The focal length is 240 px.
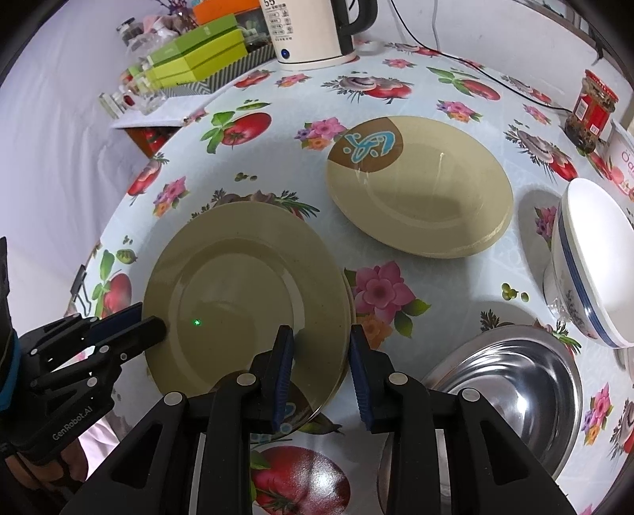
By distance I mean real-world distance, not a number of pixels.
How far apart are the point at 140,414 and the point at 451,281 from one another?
272 millimetres

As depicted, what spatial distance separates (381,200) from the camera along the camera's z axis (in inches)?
6.52

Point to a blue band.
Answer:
[577,280]

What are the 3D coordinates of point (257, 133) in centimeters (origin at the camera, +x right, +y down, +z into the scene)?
(-6.7, -15.5, 24.2)

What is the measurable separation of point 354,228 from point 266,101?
0.25 m

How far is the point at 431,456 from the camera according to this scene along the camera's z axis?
42 mm

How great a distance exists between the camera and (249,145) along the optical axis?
0.773ft

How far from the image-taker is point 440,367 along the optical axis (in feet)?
0.30

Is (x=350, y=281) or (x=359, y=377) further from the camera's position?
(x=350, y=281)

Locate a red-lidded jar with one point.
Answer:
[592, 107]

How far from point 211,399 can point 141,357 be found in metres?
0.15

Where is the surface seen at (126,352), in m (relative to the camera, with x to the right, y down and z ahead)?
(-0.116, 0.051, 0.109)

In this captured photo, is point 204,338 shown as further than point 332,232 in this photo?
No

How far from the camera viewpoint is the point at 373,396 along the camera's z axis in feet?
0.24

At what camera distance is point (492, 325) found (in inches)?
4.93

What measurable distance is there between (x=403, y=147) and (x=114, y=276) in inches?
13.03

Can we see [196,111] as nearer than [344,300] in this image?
No

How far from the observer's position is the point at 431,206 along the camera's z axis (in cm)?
15.9

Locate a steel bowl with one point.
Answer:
(515, 388)

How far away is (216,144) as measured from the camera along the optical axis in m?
0.25
